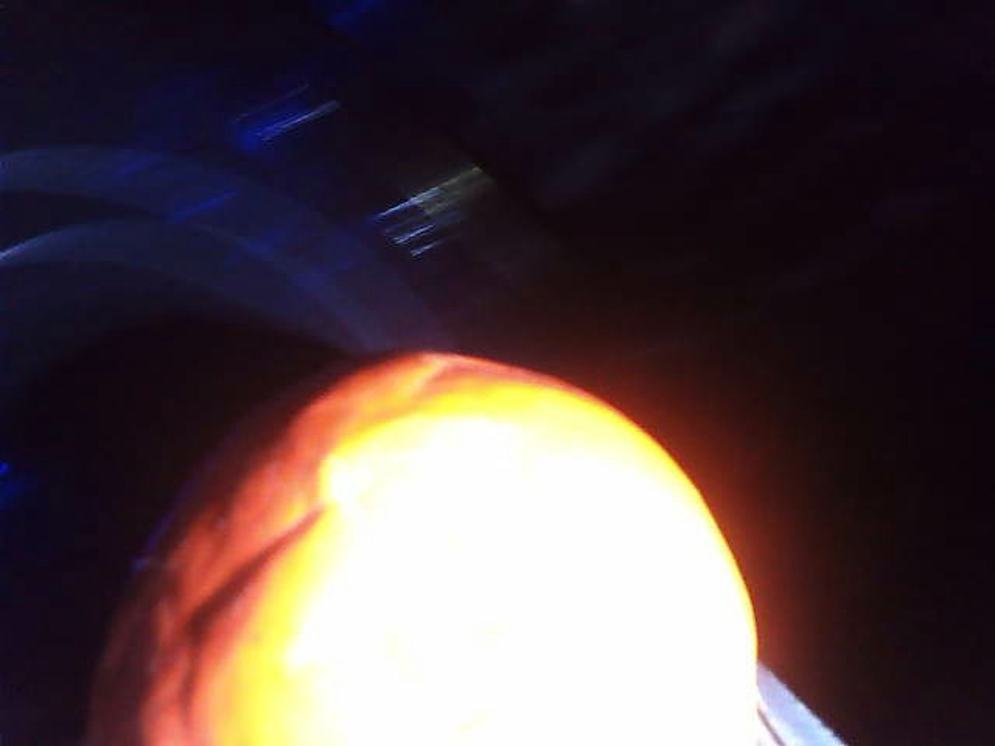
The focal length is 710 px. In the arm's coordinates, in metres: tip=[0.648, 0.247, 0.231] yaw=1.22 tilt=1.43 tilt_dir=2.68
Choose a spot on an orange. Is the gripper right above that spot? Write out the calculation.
Orange: at (453, 577)
Spot straight below the gripper: (440, 645)
Offset right in the picture ≈ -0.005 m
Offset up in the picture ≈ 0.003 m
Picture right, in the arm's axes = (cos(yaw), sin(yaw)) = (cos(1.22), sin(1.22)) = (0.344, 0.939)
Picture up, in the arm's axes = (-sin(yaw), cos(yaw)) = (-0.939, 0.344)
Move = offset right × picture right + offset up × picture up = -0.005 × (0.344, 0.939) + 0.003 × (-0.939, 0.344) = (-0.005, -0.004) m
Target = tip + move = (0.648, 0.247) + (-0.005, -0.004) = (0.643, 0.243) m
Length of the move = √((-0.005)² + (-0.004)²) = 0.006 m
Lined up (within 0.02 m)? 0.006 < 0.02, so yes
